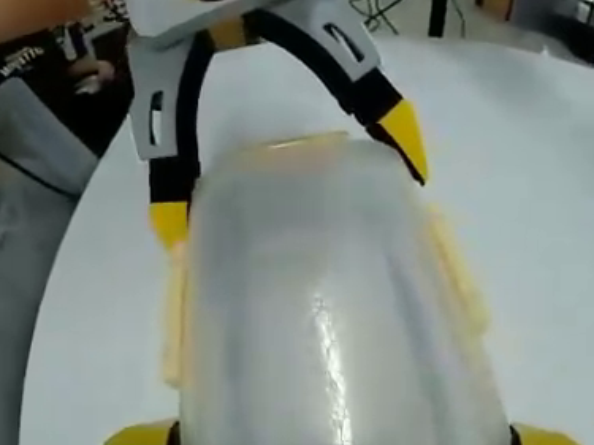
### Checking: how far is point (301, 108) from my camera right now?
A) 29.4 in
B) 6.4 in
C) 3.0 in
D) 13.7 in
D

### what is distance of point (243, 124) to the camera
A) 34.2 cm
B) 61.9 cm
A

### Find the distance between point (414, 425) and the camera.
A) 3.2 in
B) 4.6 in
A

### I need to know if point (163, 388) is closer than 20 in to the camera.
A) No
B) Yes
B

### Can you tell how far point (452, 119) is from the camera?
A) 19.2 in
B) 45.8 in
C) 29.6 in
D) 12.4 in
D

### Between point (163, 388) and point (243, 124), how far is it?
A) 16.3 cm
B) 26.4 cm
B

